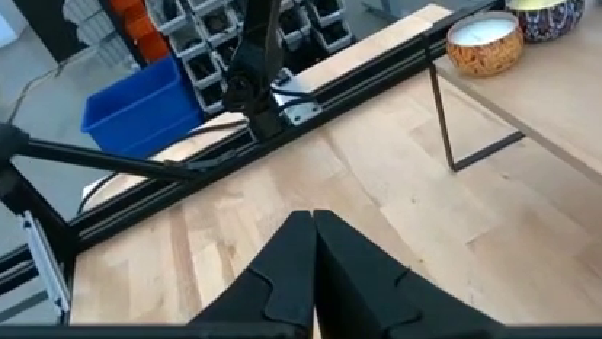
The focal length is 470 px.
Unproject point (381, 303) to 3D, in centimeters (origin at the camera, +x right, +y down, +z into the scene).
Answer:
(1.1, 1.8, 6.5)

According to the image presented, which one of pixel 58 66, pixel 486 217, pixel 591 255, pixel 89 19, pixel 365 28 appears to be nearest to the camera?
pixel 591 255

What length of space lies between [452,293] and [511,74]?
0.670ft

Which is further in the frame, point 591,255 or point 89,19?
point 89,19

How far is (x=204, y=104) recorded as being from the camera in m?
2.346

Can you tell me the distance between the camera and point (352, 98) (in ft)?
2.398

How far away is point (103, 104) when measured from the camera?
7.831 ft

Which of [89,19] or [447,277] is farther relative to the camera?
[89,19]

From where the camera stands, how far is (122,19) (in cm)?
241.1

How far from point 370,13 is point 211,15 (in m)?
1.076

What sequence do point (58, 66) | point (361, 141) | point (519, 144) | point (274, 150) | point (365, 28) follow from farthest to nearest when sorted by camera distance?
point (58, 66)
point (365, 28)
point (274, 150)
point (361, 141)
point (519, 144)

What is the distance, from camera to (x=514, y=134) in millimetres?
576

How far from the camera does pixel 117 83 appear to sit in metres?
2.385

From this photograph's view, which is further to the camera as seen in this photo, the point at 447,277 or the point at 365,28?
the point at 365,28

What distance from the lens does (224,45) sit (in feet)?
7.345

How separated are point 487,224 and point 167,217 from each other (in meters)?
0.438

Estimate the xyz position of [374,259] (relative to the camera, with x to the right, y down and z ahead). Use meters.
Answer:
(0.012, 0.015, 0.079)

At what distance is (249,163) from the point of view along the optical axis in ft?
2.373

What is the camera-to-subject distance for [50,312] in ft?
2.075

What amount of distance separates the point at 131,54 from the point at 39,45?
9.006 ft

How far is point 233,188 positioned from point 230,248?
119 millimetres

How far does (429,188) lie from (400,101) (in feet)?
0.630

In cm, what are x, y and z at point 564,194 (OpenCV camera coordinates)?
(26.2, 2.4, 49.1)
